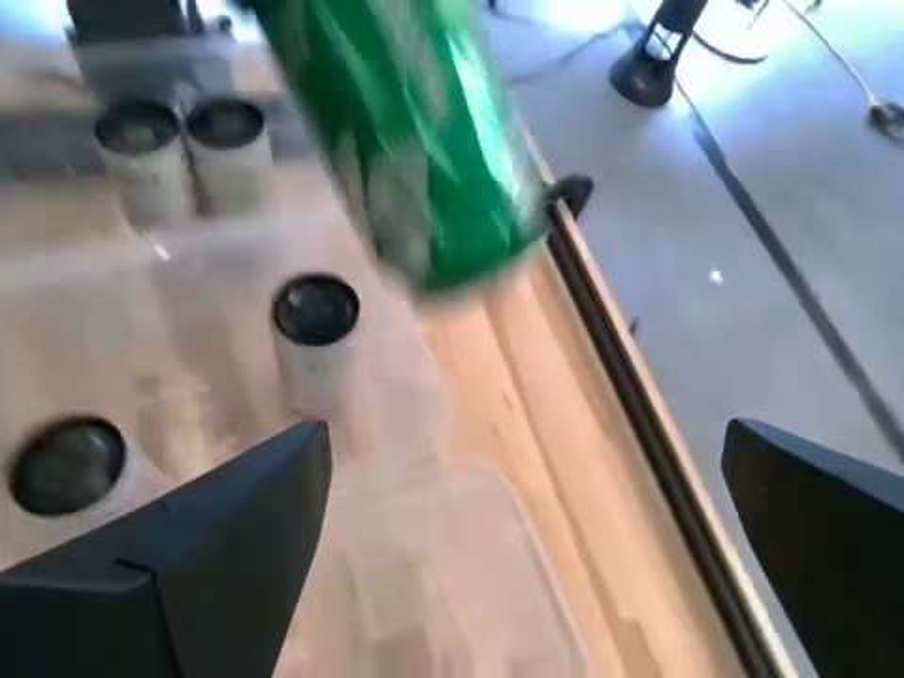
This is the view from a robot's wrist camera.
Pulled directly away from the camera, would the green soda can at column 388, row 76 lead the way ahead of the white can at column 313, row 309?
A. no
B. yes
A
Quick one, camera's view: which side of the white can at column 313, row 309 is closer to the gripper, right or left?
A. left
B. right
B
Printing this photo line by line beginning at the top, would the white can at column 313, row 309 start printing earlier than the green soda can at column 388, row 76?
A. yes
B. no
B
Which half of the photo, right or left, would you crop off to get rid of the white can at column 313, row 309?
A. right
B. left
B
